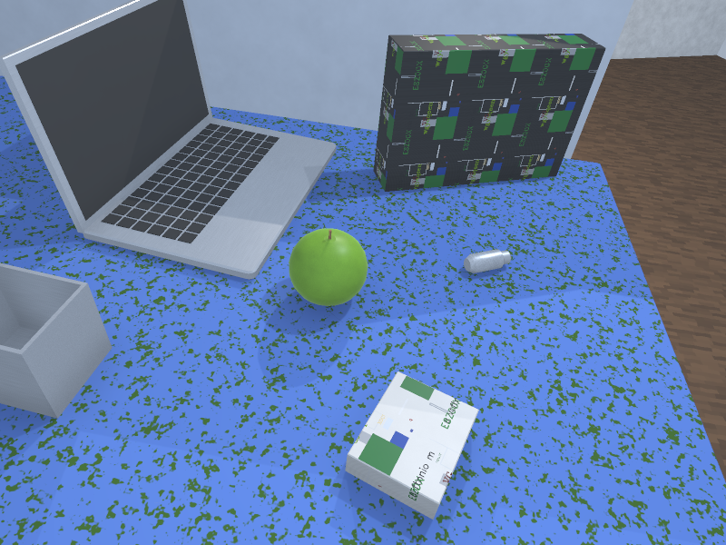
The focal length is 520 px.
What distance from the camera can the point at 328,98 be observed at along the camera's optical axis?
99.4 centimetres

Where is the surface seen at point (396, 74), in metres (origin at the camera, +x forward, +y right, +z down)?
(0.607, 0.039, -0.234)

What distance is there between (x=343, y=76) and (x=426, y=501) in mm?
798

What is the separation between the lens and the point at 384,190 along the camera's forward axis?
703 mm

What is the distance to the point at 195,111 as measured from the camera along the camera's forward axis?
29.44 inches

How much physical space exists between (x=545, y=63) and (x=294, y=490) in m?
0.564

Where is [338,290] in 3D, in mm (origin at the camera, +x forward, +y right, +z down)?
(494, -23, 17)

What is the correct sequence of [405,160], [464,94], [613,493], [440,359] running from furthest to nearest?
[405,160] > [464,94] > [440,359] > [613,493]

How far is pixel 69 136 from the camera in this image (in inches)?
20.99

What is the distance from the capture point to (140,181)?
65.3cm

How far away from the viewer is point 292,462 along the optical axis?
407 millimetres

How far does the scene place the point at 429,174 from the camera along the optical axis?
0.704 meters

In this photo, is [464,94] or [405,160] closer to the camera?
[464,94]

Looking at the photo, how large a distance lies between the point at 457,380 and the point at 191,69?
1.840 ft

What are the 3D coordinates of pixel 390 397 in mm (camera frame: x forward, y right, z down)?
(427, 23, 103)

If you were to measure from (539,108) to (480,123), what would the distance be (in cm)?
8.4

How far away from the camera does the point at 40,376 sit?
15.22 inches

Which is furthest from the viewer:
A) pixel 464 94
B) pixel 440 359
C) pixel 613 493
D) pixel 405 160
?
pixel 405 160

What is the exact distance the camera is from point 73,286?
0.420 meters

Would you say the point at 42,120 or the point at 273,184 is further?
the point at 273,184

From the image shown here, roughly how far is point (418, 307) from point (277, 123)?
43.9 cm

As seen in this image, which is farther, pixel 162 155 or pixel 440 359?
pixel 162 155

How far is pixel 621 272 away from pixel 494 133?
239mm
